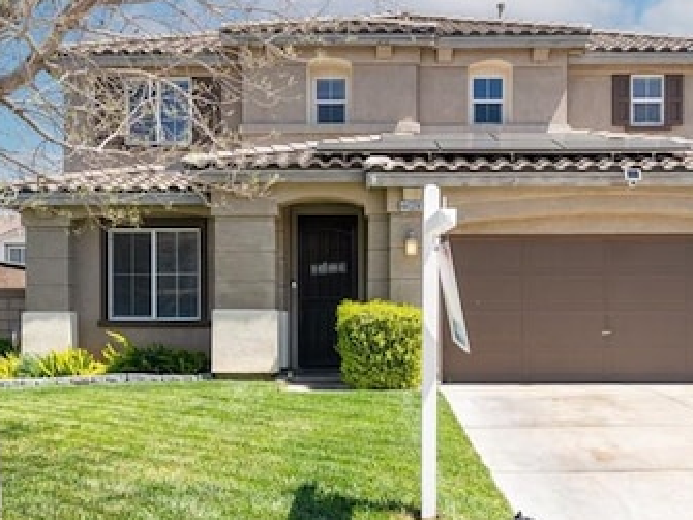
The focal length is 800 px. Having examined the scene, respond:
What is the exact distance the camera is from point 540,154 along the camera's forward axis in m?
14.0

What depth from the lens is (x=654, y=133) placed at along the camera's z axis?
707 inches

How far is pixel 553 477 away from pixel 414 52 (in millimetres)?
11608

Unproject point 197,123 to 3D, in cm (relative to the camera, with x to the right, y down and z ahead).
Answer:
(-124, -113, 678)

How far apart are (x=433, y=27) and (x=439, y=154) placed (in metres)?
4.11

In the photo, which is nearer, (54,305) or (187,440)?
(187,440)

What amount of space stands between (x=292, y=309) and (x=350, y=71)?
17.7 ft

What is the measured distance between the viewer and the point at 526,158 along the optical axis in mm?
13875

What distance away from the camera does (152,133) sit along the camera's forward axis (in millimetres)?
9010

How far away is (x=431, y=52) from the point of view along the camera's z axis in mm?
17231

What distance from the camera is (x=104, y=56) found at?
35.1ft

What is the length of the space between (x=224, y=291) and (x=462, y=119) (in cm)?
684

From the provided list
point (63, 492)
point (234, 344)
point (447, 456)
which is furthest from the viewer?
point (234, 344)

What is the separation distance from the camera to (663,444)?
8589mm

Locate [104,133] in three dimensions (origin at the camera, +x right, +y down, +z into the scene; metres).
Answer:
(-2.11, -1.09, 7.12)

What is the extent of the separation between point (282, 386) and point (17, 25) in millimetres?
7890

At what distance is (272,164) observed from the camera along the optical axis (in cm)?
1343

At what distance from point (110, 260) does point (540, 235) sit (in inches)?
311

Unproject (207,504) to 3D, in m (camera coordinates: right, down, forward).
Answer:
(-1.09, 1.91, 6.14)

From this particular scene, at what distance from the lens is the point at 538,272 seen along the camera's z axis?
44.6 ft

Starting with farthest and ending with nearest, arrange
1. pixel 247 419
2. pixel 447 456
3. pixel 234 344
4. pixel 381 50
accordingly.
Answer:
pixel 381 50, pixel 234 344, pixel 247 419, pixel 447 456

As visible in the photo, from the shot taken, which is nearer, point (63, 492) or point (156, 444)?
point (63, 492)

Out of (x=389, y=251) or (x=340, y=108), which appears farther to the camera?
(x=340, y=108)
